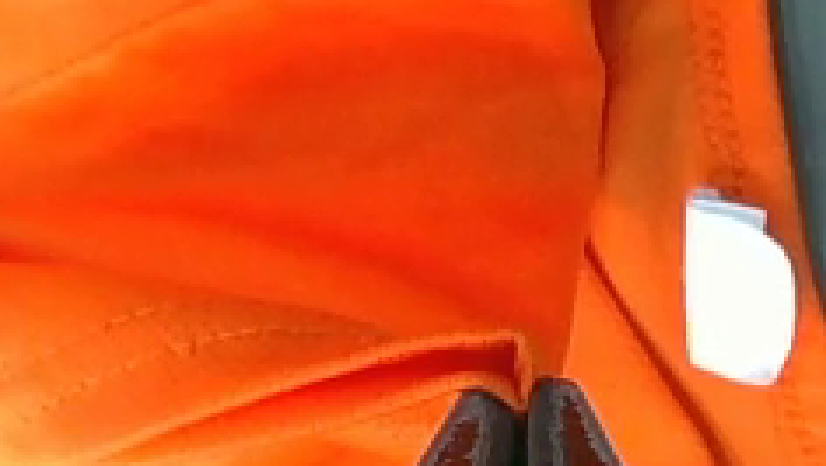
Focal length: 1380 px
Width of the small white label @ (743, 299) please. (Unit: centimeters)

Probably around 1.7 centimeters.

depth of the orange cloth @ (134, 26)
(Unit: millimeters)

It's roughly 207 millimeters from the lens.

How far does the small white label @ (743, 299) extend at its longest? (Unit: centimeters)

Maybe 2.7 centimeters.

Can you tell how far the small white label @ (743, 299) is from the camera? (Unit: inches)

I'd estimate 8.0 inches.

